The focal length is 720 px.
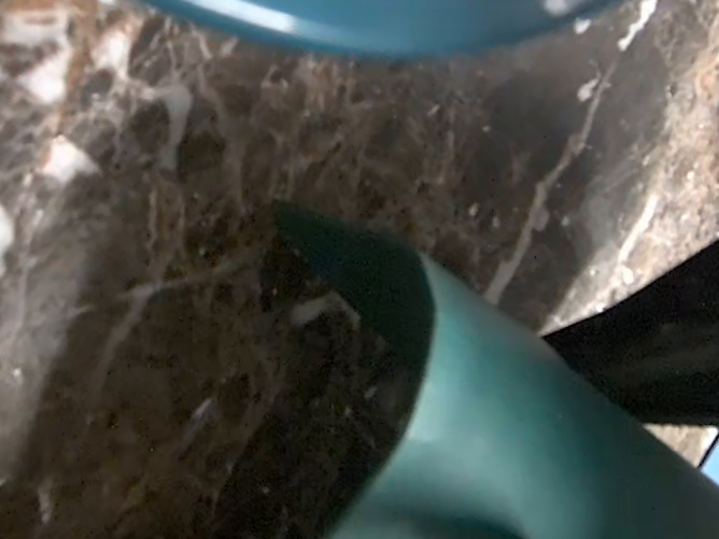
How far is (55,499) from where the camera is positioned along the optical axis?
0.337 ft

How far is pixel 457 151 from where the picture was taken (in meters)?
0.136

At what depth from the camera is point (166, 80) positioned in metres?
0.099

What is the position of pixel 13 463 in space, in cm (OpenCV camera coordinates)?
(-4.8, 2.5, 9.8)

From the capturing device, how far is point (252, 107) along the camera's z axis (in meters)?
0.108

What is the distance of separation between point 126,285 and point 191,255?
0.011m

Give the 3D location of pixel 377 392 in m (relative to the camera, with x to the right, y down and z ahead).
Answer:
(0.002, 0.020, 0.137)

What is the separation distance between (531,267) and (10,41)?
0.357ft

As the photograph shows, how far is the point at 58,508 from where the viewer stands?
0.103m

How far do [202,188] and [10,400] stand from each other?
1.51 inches

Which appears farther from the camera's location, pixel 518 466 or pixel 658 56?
pixel 658 56

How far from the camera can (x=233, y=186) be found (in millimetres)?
109

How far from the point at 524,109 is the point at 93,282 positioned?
8.9 cm

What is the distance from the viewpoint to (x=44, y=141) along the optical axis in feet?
0.298

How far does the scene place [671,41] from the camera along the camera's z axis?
0.555 ft

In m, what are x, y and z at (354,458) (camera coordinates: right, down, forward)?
(-0.002, 0.031, 0.136)

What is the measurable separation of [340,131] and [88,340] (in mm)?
50

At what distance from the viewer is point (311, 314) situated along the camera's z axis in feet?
0.405

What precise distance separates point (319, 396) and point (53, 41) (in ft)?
0.231
